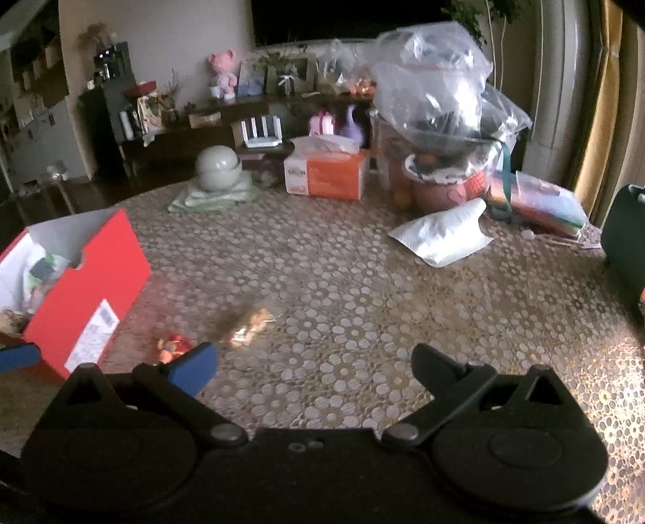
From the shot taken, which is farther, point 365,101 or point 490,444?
point 365,101

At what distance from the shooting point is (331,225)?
436 mm

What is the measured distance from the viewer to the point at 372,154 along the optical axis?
0.479m

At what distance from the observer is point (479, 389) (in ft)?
0.231

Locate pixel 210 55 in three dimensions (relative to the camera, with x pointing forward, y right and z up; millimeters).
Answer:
(1623, -759, 1574)

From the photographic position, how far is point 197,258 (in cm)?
40.0

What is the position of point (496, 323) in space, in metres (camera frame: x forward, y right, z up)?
(0.282, 0.195, -0.052)

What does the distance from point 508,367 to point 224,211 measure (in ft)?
1.549

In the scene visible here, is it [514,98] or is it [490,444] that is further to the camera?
[514,98]

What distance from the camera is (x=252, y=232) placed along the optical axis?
0.435 metres

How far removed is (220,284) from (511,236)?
1.406 ft

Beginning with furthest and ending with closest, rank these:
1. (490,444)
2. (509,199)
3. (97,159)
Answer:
(97,159) > (509,199) > (490,444)

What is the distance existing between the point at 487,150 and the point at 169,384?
434 millimetres

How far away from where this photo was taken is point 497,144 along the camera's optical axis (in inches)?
12.94

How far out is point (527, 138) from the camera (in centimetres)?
122.0

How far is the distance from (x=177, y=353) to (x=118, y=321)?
0.113 m

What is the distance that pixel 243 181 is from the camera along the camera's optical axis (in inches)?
21.51

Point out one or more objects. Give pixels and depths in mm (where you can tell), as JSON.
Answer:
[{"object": "bulging clear plastic bag", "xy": [439, 100]}, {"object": "orange tissue box", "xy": [327, 177], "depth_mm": 468}, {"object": "white pouch", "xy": [443, 237], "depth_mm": 370}]
